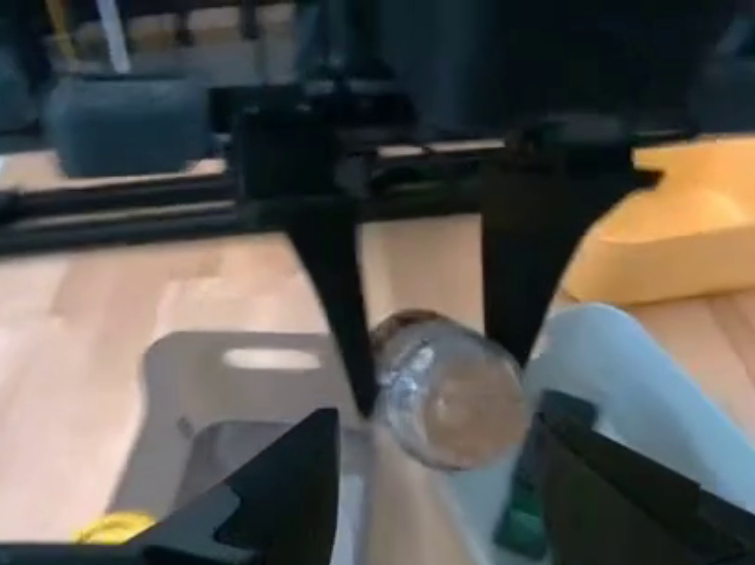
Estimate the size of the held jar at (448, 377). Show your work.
Physical size ≈ 4.4 cm
Edges: (444, 317), (455, 469)
Size in pixels = sqrt((455 - 444)^2 + (469 - 317)^2) = 152 px
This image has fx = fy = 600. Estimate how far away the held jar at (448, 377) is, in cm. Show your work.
Depth = focal length * physical size / size in pixels = 600 * 4.4 / 152 = 17.4 cm
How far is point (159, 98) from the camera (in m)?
0.127
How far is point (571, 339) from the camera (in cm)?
35.1
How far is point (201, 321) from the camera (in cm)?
47.2
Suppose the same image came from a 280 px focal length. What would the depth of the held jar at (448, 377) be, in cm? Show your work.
Depth = focal length * physical size / size in pixels = 280 * 4.4 / 152 = 8.1 cm
